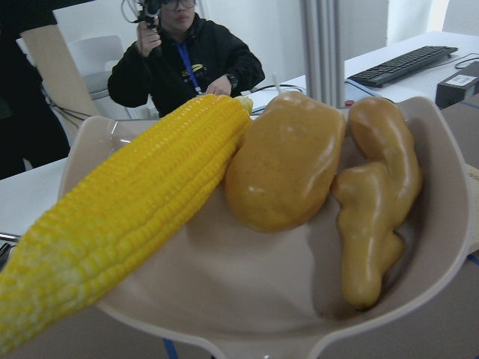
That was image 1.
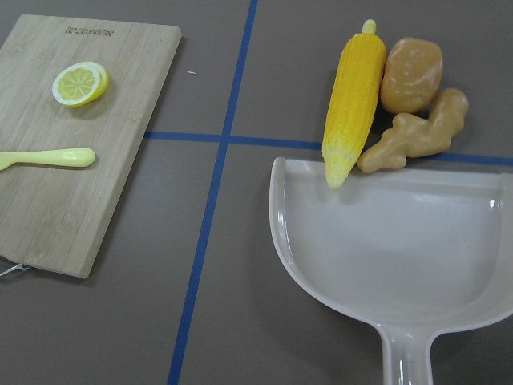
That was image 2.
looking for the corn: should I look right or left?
right
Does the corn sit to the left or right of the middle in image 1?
left
